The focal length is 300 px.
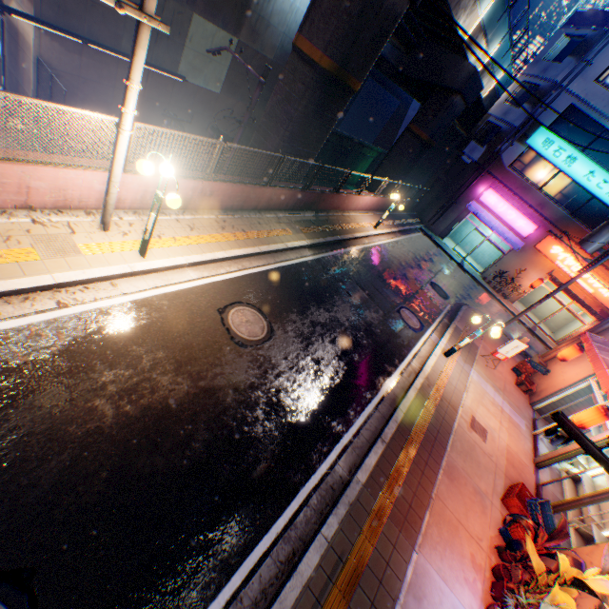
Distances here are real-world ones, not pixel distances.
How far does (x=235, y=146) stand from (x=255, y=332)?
16.8 ft

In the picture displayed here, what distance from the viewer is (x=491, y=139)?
906 inches

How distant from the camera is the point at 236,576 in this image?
4.34 meters

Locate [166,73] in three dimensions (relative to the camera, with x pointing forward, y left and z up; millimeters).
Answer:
(14625, 6650, 11083)

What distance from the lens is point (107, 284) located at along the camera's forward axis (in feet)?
20.6

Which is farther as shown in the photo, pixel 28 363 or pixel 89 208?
pixel 89 208

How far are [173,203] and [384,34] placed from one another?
11106 millimetres

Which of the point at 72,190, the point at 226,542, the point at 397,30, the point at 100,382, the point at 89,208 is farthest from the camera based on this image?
the point at 397,30

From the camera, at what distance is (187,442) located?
5.16m

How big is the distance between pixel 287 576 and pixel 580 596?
6.16m

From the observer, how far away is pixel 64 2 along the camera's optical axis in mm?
12016

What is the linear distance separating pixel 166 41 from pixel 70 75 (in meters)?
4.86

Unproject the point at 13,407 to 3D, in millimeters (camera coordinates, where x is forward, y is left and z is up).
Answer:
(4242, 4050, -1438)

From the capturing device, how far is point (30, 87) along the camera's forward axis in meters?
13.4

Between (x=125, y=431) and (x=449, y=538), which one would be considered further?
(x=449, y=538)

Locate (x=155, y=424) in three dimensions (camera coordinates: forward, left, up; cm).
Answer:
(506, 248, -200)

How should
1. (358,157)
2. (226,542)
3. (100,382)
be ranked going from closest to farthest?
(226,542) → (100,382) → (358,157)

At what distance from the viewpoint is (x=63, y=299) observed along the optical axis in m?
5.59

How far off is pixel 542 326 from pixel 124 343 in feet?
100

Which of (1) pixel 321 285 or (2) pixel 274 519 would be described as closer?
(2) pixel 274 519

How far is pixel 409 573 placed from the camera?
551 cm

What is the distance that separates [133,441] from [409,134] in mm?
24212

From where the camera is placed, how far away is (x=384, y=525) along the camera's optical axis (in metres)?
5.86
